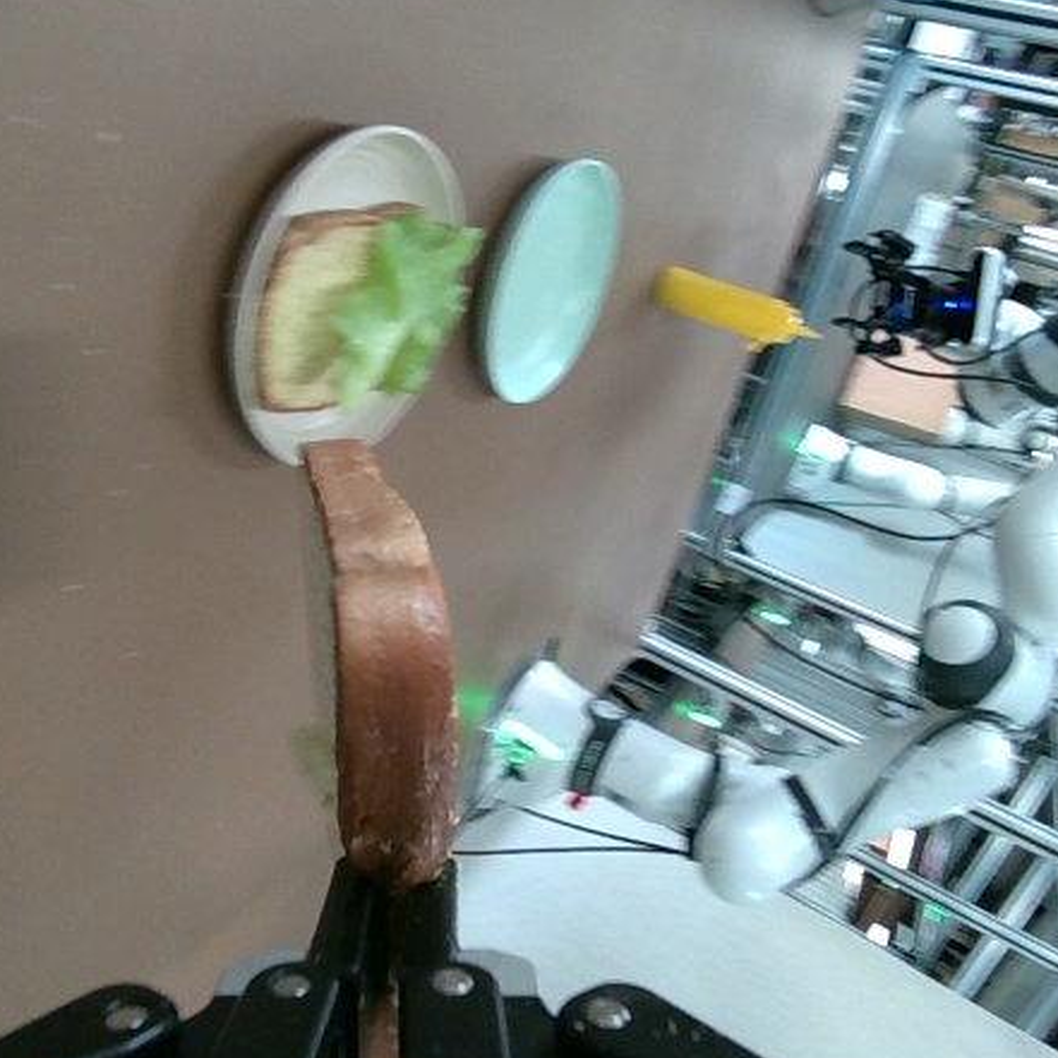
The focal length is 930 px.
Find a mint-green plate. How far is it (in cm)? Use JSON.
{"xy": [552, 260], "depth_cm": 77.2}
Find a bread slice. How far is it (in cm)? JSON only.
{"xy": [325, 248], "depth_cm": 49.6}
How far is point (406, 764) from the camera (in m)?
0.144
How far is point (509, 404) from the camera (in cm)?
83.7
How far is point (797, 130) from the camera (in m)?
1.272
